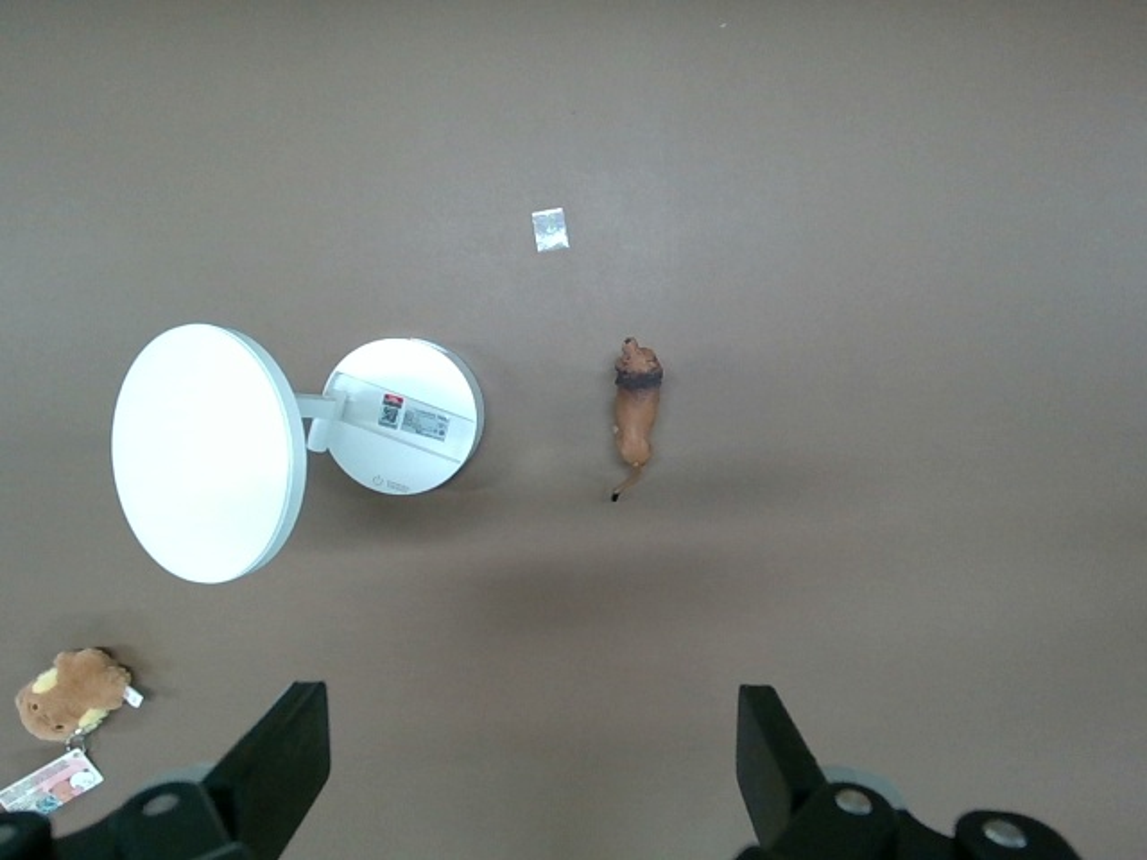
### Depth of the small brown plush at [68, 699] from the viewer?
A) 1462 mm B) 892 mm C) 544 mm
C

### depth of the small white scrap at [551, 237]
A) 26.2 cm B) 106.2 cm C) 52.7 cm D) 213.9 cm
C

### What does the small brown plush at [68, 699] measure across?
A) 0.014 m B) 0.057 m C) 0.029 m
B

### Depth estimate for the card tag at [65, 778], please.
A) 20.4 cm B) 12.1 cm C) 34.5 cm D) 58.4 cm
D

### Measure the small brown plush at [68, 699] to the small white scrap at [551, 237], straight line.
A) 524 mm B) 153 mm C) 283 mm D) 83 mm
A

